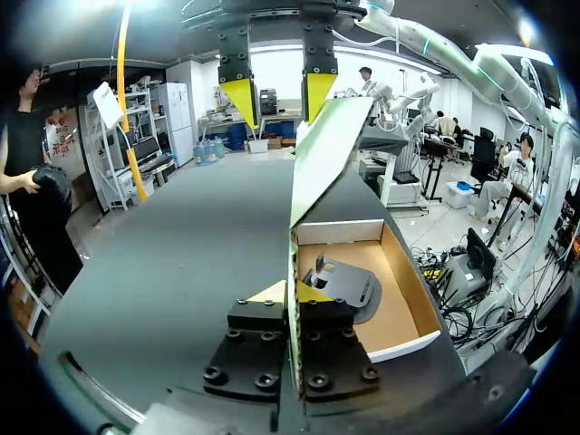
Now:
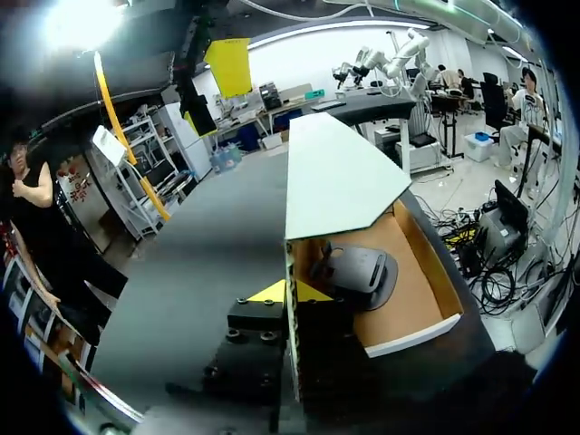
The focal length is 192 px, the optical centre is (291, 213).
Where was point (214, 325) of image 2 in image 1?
[192, 321]
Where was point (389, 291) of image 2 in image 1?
[373, 309]
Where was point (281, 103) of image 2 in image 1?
[276, 111]
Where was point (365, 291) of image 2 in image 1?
[356, 305]
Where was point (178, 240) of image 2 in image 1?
[156, 223]
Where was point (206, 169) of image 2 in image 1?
[187, 157]
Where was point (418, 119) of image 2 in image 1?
[406, 157]
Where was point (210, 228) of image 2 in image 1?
[193, 218]
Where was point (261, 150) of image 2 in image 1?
[245, 152]
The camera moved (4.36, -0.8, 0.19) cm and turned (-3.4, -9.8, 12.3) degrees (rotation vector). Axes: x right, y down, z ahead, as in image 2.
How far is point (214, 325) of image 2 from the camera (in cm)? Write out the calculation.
Same point in image 1: (192, 321)
Lens distortion: too large to triangulate
Depth by eye ≈ 20.7 cm
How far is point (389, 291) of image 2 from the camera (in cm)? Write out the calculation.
Same point in image 1: (373, 309)
Lens distortion: too large to triangulate
Depth by eye ≈ 16.6 cm
